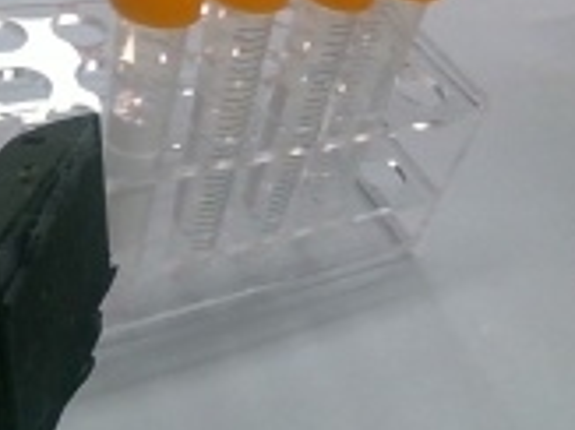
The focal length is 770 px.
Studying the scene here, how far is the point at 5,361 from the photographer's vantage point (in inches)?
2.75

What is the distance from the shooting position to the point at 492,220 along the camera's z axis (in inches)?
12.51

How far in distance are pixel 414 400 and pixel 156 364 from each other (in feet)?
0.27

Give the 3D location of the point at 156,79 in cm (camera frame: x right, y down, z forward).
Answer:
(-3.0, -3.2, 17.6)

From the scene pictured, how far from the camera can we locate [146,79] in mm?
175

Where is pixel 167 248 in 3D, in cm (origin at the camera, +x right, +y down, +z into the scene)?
(-3.5, 1.0, 22.6)

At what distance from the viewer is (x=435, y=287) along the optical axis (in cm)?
28.3

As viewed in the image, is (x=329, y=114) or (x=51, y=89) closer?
(x=51, y=89)

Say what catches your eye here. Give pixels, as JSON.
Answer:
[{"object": "clear rack", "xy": [58, 65]}]

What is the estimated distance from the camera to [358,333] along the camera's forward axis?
0.26 meters

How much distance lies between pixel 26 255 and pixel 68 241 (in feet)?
0.04

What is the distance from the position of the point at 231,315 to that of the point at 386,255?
68 mm

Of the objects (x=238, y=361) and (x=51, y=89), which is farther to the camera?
(x=238, y=361)

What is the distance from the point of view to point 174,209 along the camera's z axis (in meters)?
0.22

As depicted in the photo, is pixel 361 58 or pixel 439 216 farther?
pixel 439 216

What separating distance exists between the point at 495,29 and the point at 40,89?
30.8 cm

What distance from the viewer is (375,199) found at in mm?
272

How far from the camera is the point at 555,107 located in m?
0.39
